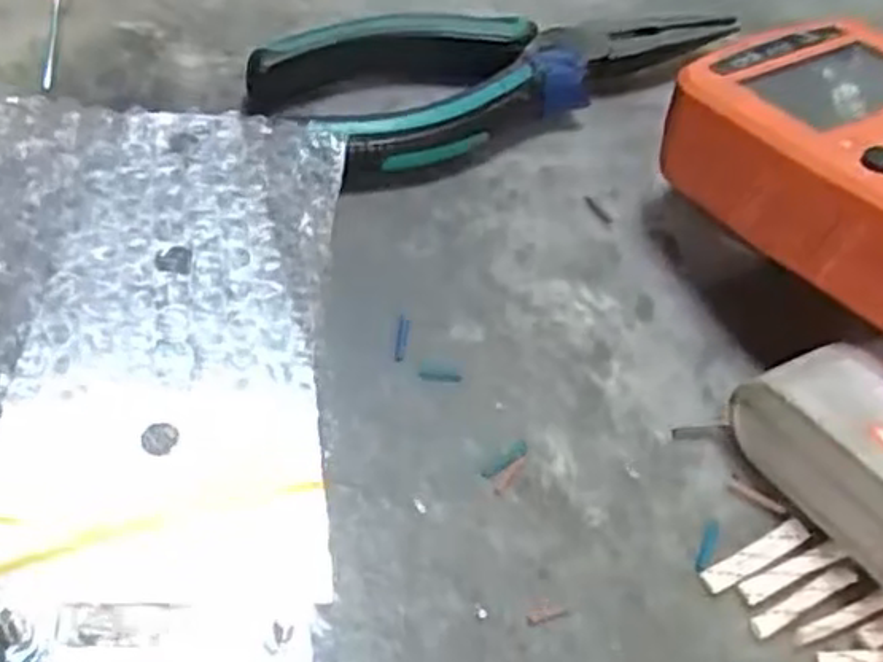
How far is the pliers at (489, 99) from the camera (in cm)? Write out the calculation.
Edge pixels: (244, 105), (738, 29)
Physical size across the line of sight ≈ 15.5 cm
Size in pixels = sqrt((738 - 244)^2 + (105 - 29)^2) = 500 px
Focal length ≈ 990 px
Distance from the camera = focal length * physical size / size in pixels = 990 * 15.5 / 500 = 30.7 cm
